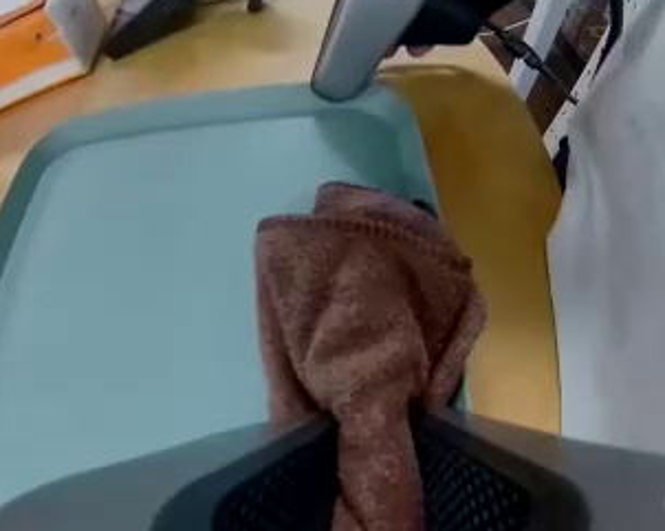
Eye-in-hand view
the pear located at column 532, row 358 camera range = not visible
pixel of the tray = column 126, row 285
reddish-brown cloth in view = yes
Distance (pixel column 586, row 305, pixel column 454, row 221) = 6.7 cm
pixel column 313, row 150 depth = 16.7 cm
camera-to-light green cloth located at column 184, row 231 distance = no light green cloth visible
